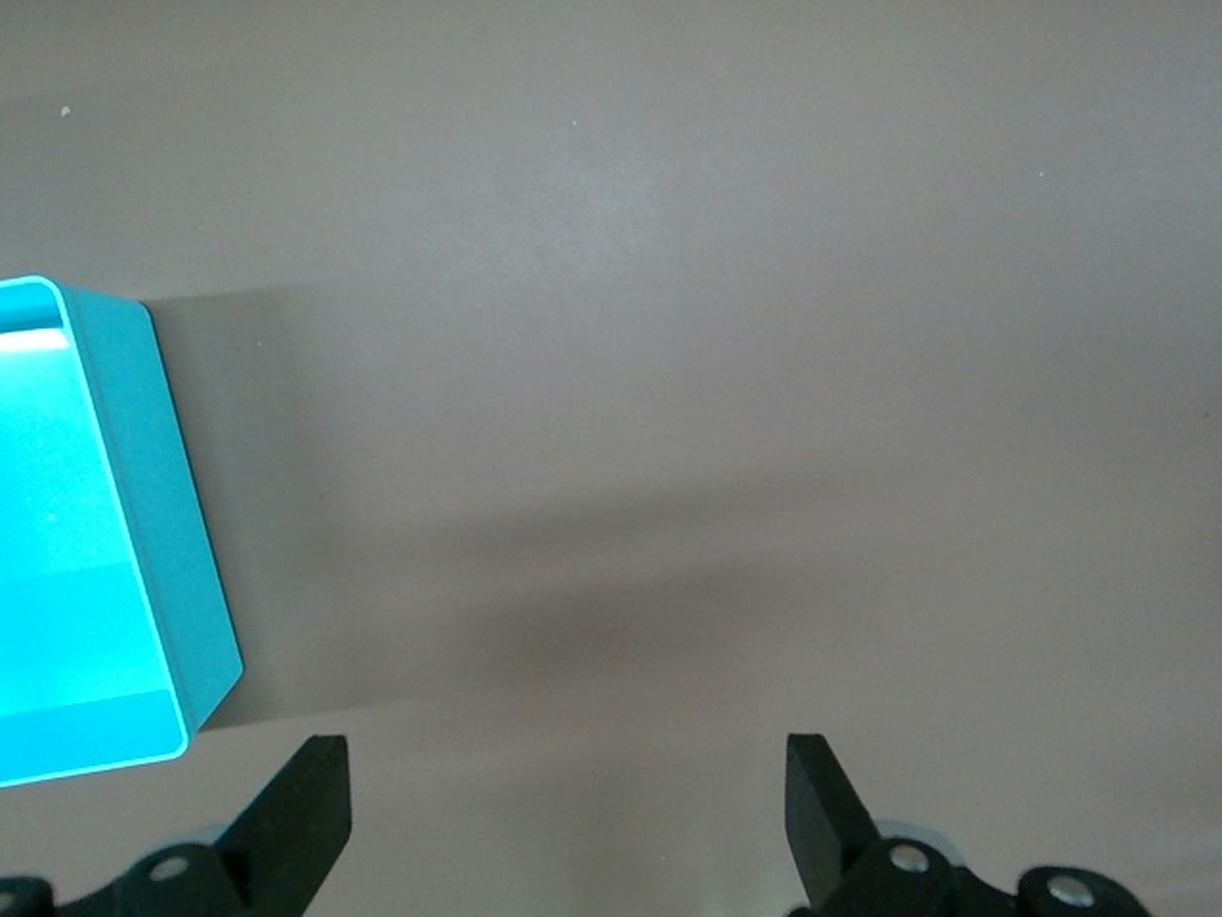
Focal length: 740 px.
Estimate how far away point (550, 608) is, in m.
0.588
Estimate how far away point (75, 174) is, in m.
0.520
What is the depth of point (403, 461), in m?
0.564
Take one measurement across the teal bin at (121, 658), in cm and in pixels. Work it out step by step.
Actual size ≈ 31.6 cm
Edge pixels: (121, 300), (121, 765)
Apparent size = 765 - 300 = 465 px
